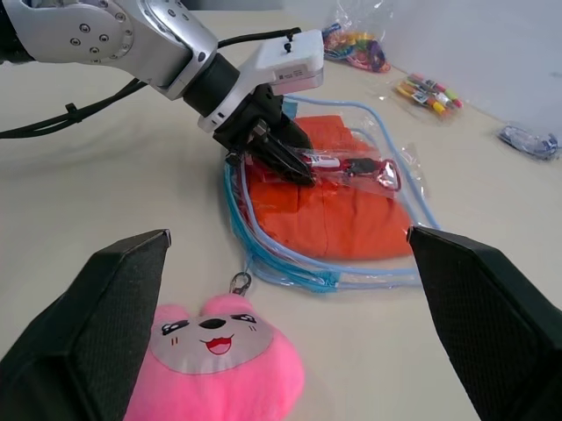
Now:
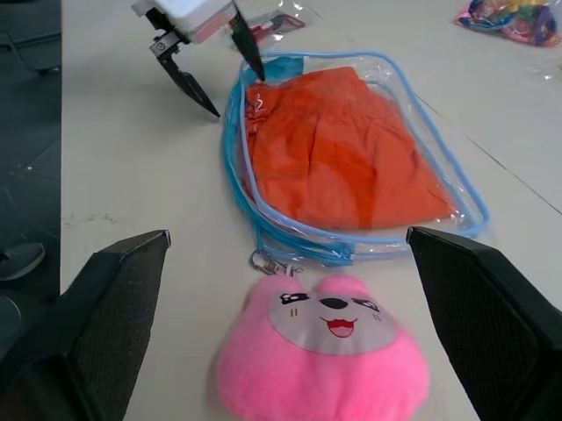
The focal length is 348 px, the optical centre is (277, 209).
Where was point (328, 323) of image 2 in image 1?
[207, 343]
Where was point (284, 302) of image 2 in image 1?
[164, 333]
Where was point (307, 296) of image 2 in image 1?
[188, 322]
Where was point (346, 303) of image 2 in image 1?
[224, 321]
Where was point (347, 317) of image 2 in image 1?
[225, 334]
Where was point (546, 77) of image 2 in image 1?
[381, 98]
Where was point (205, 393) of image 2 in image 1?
out of view
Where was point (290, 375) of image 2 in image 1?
[176, 402]
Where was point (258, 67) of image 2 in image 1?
moved
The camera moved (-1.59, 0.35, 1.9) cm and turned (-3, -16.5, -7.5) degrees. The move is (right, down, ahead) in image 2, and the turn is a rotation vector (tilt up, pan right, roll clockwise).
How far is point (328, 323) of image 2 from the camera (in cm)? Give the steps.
Same point in image 1: (207, 343)
Lens distortion: small
With the camera's turn undone = (207, 343) rotated by (3, 16.5, 7.5) degrees = (293, 316)
Parallax in x = 293 - 328 = -35 px
Pixels from centre = 293 - 277 = 16 px
Depth = (focal length * move right - pixels from centre * move ahead) / parallax = (348 * (-1.59) - 16 * 1.9) / (-35) = (-553.32 - 30.4) / (-35) = -583.72 / (-35) = 16.7 cm
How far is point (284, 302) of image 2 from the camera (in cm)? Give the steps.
Same point in image 1: (164, 333)
Lens distortion: small
With the camera's turn undone = (164, 333) rotated by (3, 16.5, 7.5) degrees = (256, 298)
Parallax in x = 256 - 284 = -28 px
Pixels from centre = 256 - 277 = -21 px
Depth = (focal length * move right - pixels from centre * move ahead) / parallax = (348 * (-1.59) - (-21) * 1.9) / (-28) = (-553.32 - (-39.9)) / (-28) = -513.42 / (-28) = 18.3 cm
